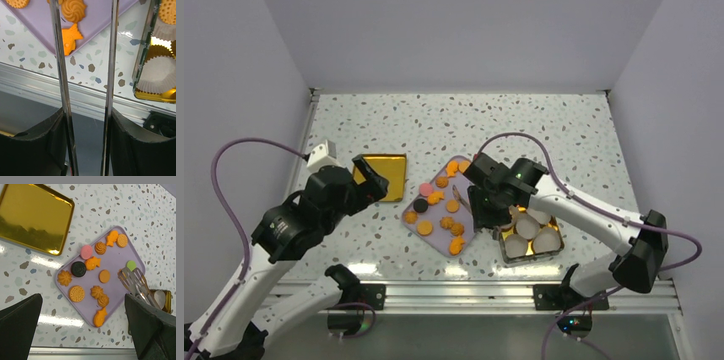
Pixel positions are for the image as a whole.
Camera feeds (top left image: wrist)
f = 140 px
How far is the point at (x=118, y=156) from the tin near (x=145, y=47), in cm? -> Best guess: 16.8cm.
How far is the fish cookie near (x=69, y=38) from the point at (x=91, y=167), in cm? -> Best guess: 48.5cm.
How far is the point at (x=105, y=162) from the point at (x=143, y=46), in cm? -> Best guess: 17.3cm.
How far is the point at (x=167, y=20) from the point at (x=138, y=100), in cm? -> Best guess: 17.1cm.
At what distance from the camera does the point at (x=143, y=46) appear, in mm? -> Approximately 216mm.
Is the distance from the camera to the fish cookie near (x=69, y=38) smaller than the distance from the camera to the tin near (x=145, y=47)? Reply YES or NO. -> NO
